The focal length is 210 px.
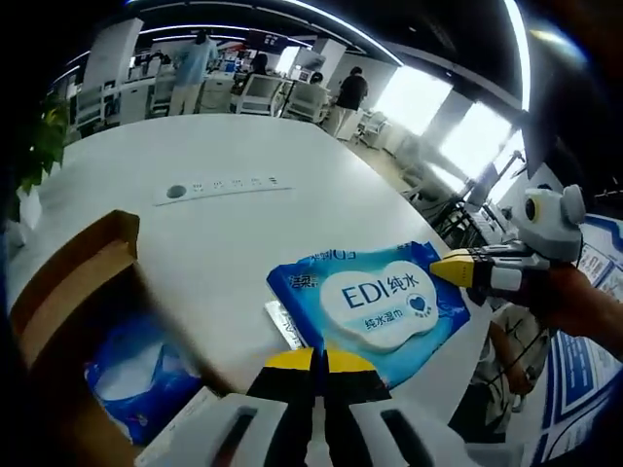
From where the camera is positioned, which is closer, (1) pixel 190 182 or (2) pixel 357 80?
(1) pixel 190 182

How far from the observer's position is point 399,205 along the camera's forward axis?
2.019 ft

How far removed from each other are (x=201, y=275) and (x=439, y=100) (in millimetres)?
4660

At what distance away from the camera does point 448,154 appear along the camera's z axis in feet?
9.958

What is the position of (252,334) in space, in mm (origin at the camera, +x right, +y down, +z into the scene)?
(-80, 95, 218)

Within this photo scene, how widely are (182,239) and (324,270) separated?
23.6 centimetres

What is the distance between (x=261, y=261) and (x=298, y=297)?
17.6cm

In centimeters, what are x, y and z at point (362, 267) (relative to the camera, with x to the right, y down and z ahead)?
(3.2, 1.1, 15.8)

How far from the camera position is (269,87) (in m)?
1.647

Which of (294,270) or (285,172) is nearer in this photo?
(294,270)

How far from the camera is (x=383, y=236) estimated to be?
454 millimetres

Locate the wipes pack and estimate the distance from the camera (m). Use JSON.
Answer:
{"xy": [376, 302], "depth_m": 0.137}

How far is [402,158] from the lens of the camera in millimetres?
3682

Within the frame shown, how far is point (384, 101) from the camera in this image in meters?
3.493

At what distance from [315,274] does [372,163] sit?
3306 mm

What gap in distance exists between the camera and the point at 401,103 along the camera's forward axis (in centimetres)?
328.4

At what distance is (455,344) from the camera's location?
1.066ft

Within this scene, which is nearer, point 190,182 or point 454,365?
point 454,365
